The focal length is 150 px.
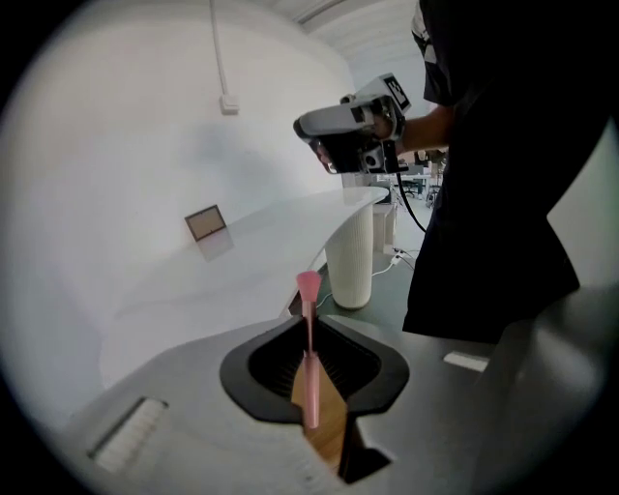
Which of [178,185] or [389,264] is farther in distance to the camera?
[389,264]

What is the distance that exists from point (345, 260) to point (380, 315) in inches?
16.73

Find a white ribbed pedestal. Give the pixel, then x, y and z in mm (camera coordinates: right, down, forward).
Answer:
(350, 259), at (201, 74, 702)

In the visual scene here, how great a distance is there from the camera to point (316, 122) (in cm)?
13.2

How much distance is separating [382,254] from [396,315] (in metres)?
0.63

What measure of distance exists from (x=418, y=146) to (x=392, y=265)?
1111 mm

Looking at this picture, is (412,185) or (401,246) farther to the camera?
(412,185)

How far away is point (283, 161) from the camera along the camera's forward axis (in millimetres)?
852

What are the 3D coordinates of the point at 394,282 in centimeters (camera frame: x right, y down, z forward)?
(60.9, 27.7, 95.3)

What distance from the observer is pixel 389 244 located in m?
1.65

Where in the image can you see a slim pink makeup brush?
[309,381]

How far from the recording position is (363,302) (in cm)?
83.3

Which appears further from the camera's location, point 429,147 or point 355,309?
point 355,309

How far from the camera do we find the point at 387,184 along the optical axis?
1362 millimetres

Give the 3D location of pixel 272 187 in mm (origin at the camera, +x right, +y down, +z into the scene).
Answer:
(-224, -344, 821)

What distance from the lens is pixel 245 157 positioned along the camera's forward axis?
66.2cm

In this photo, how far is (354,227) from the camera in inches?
24.82

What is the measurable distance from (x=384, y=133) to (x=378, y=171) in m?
0.06

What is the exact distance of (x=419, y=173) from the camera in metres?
2.89
